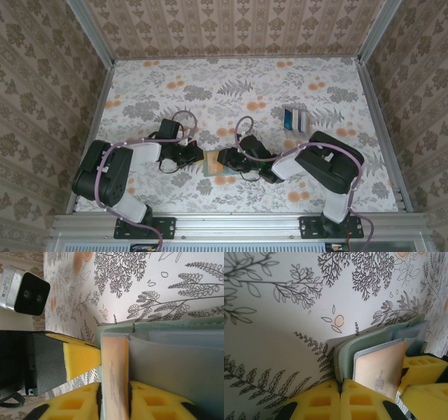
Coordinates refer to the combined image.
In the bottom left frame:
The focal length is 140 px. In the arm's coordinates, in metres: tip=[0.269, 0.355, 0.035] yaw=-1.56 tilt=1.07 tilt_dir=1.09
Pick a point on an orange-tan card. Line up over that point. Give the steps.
Orange-tan card: pixel (114, 364)
Spot straight below the gripper: (122, 386)
Offset right in the picture ≈ -0.013 m
Offset up in the picture ≈ 0.013 m
Picture right, in the arm's axes = (cos(yaw), sin(yaw)) = (cos(-1.56), sin(-1.56)) = (0.011, -1.000)
Picture up, in the arm's axes = (-sin(yaw), cos(yaw)) = (1.000, 0.011)
Move = offset right * picture right + offset up * picture up = -0.013 * (0.011, -1.000) + 0.013 * (1.000, 0.011) = (0.013, 0.013) m
Goal = tip + move = (0.269, 0.355) + (0.013, 0.013) = (0.282, 0.368) m
Length of the move = sqrt(0.013^2 + 0.013^2) = 0.018 m
Lined up already (within 0.02 m)? 0.018 < 0.02, so yes
